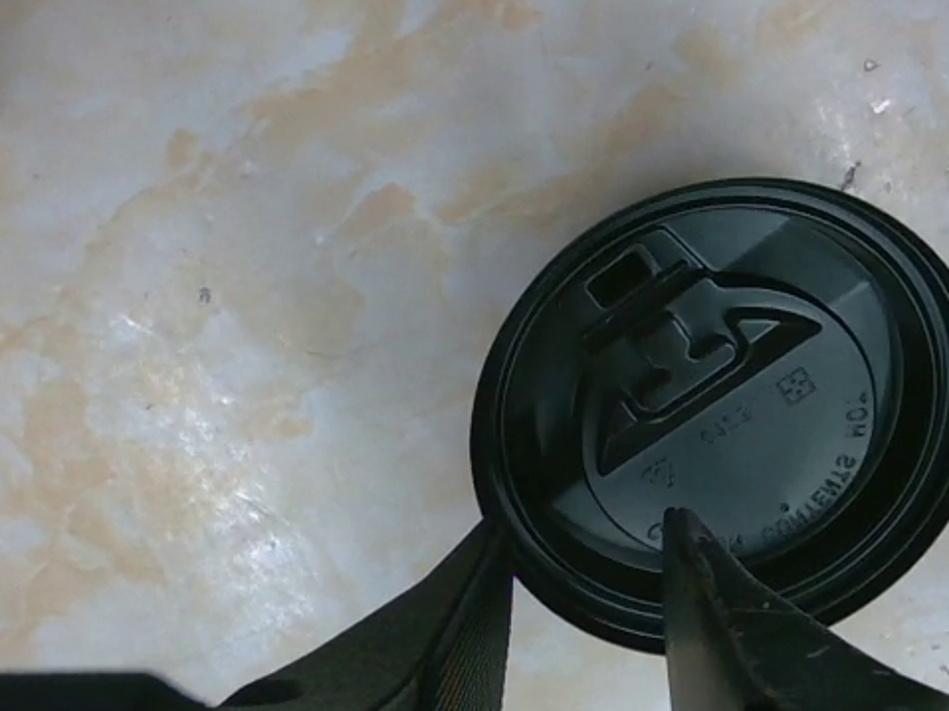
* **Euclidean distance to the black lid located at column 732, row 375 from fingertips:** 4 centimeters
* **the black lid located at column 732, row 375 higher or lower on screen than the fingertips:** higher
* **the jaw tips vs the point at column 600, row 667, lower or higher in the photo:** higher
